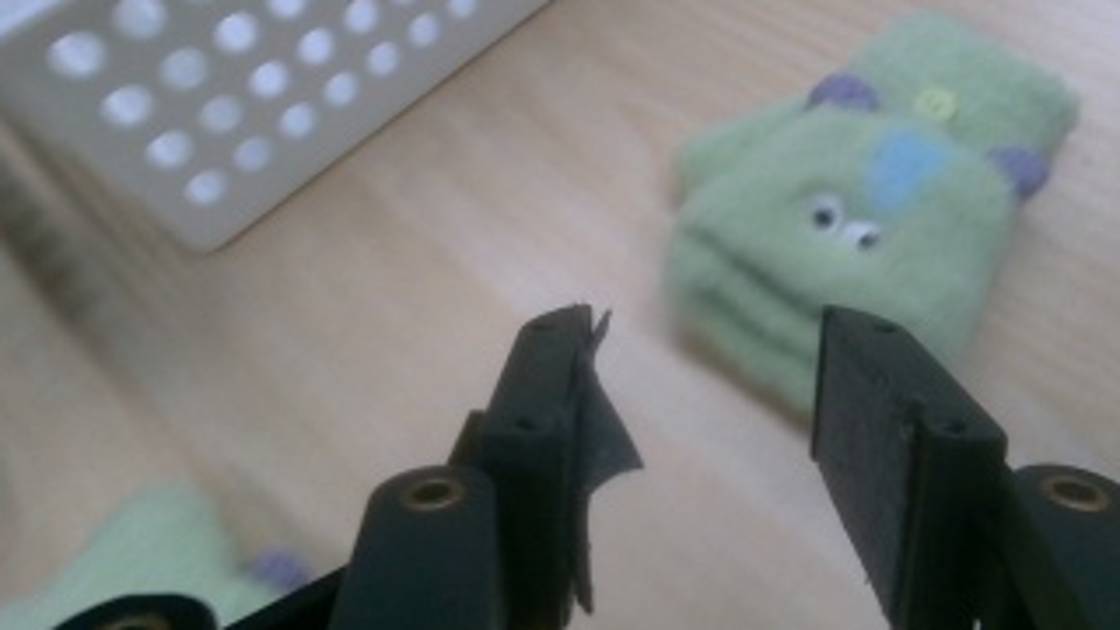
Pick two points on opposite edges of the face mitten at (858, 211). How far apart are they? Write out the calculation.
Real size ~ 8.2 cm
Edge pixels: (699, 136), (996, 277)
Size in the image = sqrt((996 - 699)**2 + (277 - 136)**2) = 329 px
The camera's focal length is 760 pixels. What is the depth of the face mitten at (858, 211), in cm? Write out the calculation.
Distance from the camera = focal length * real size / size in the image = 760 * 8.2 / 329 = 18.9 cm
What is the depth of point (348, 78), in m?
0.214
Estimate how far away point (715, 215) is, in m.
0.175
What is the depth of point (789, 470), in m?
0.173
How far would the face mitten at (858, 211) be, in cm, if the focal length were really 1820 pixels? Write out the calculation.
Distance from the camera = focal length * real size / size in the image = 1820 * 8.2 / 329 = 45.4 cm
